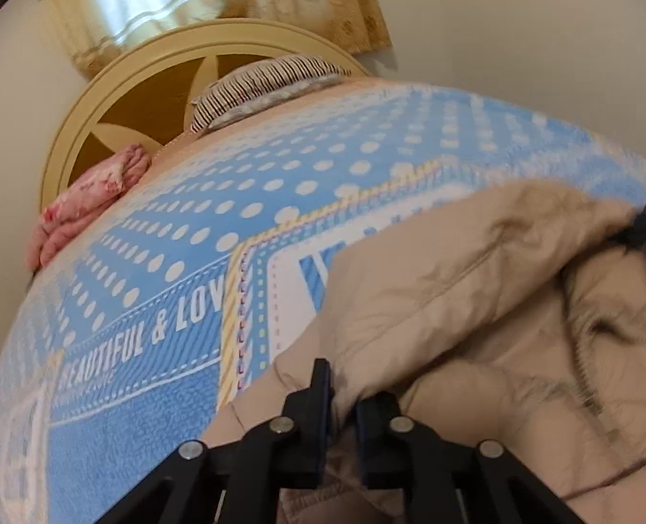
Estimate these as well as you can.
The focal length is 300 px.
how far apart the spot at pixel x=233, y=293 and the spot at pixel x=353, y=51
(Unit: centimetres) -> 146.2 cm.
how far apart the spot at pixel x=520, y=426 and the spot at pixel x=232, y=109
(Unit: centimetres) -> 119.5 cm.
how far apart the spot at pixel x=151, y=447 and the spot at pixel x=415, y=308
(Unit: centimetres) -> 22.1 cm.
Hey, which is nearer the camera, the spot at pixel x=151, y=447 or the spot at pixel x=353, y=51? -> The spot at pixel x=151, y=447.
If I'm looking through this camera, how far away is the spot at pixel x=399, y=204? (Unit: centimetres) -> 29.9 cm.
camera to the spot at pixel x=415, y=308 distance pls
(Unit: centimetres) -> 10.3 cm.
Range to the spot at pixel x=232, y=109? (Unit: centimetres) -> 98.3 cm.
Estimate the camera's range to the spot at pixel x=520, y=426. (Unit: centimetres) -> 9.1 cm.
